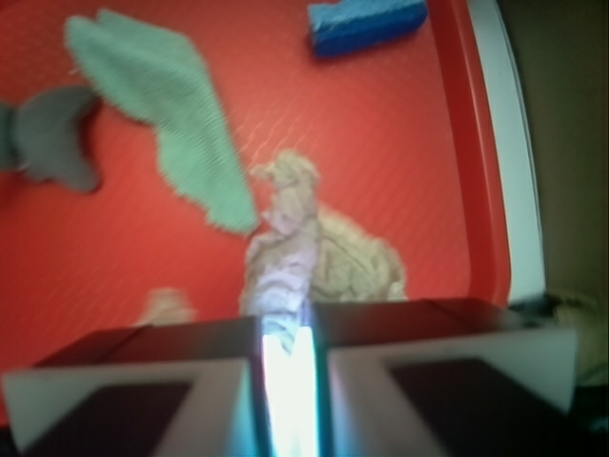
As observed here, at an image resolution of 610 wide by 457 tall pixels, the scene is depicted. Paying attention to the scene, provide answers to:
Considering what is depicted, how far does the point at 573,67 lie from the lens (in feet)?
0.53

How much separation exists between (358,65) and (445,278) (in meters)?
0.14

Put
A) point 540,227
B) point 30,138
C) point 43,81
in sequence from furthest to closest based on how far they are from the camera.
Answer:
point 540,227, point 43,81, point 30,138

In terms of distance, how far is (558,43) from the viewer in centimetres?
16.6

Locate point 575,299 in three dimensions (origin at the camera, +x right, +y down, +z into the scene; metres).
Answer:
(0.196, 0.046, 0.198)

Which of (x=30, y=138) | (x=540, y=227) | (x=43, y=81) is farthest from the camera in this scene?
(x=540, y=227)

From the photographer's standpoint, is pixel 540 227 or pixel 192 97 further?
pixel 540 227

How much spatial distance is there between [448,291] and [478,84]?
0.422ft

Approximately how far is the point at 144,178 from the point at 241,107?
70 millimetres

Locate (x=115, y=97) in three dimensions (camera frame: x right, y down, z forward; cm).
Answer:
(-9.0, -7.0, 15.7)

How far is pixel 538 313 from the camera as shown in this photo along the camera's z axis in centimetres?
21.9

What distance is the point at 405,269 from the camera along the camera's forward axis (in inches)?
7.69

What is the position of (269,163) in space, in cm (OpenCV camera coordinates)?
(-1.2, -4.1, 18.4)

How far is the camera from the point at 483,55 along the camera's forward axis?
0.650 ft

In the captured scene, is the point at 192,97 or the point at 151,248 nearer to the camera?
the point at 192,97

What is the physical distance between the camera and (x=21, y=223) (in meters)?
0.18

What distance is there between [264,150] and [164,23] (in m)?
0.09

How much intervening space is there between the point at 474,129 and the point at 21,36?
27.9cm

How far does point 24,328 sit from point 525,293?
34.1cm

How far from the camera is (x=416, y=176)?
0.19m

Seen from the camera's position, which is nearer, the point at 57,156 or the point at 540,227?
the point at 57,156

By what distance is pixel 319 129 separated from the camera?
185mm

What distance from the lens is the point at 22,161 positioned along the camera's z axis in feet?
0.50
